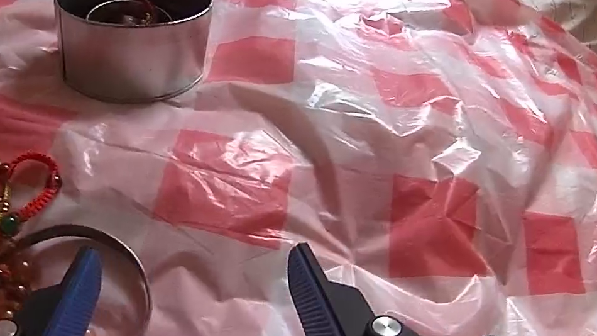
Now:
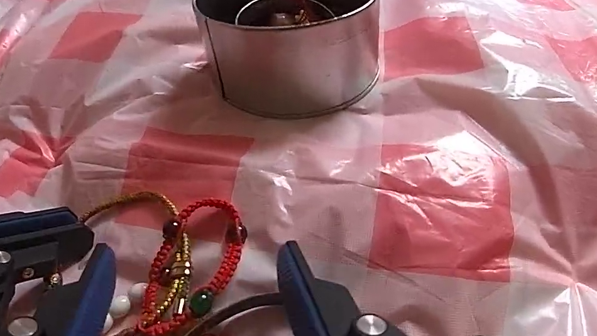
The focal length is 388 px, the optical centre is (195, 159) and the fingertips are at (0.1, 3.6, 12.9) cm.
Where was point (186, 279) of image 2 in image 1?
[6, 212]
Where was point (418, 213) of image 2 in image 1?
[200, 182]
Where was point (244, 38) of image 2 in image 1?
[88, 30]
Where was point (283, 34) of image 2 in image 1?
[118, 31]
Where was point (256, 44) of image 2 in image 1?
[96, 37]
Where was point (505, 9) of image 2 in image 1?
[339, 39]
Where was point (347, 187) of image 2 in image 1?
[144, 155]
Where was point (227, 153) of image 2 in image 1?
[53, 120]
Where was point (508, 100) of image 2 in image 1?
[306, 109]
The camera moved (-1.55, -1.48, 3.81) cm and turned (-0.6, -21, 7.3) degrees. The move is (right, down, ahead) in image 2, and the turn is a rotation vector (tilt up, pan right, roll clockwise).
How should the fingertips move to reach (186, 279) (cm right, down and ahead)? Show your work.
Match in image 1: (6, 212)
Lens distortion: large, but it mostly cancels out here
With the camera's turn undone = (6, 212) rotated by (0.6, 21, -7.3) degrees = (168, 216)
Shift in y = 216 − 279 = -63 px
Pixels from centre = 216 − 159 = 57 px
Depth = (focal length × move down − pixels from centre × move ahead) ÷ shift = (388 × (-1.48) − 57 × 3.81) ÷ (-63) = (-574.24 − 217.17) ÷ (-63) = -791.41 ÷ (-63) = 12.6 cm
Right of the camera ≈ -0.3 cm
Down from the camera ≈ 4.1 cm
Offset = (right, down, depth) − fingertips = (-0.3, 4.1, 12.6) − (0.1, 3.6, 12.9) = (-0.4, 0.5, -0.3) cm
Between the fingers? yes
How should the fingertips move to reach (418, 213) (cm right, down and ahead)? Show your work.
Match in image 1: (200, 182)
Lens distortion: too large to triangulate
Depth by eye ≈ 12.1 cm
Right of the camera ≈ 7.9 cm
Down from the camera ≈ 1.9 cm
Offset = (right, down, depth) − fingertips = (7.9, 1.9, 12.1) − (0.1, 3.6, 12.9) = (7.8, -1.7, -0.8) cm
Between the fingers? no
